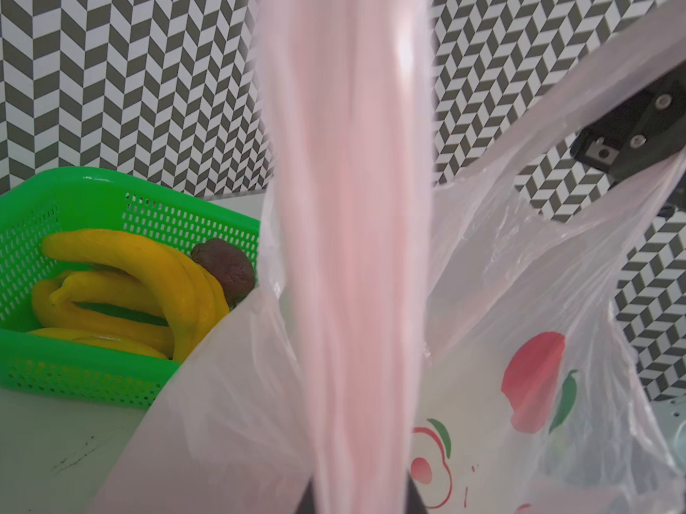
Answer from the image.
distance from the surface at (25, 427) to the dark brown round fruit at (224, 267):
0.216m.
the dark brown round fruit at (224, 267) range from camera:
0.423m.
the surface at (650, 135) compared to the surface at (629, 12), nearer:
The surface at (650, 135).
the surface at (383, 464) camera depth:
0.073m.
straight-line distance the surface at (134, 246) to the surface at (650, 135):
0.384m.
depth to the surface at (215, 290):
0.375m.
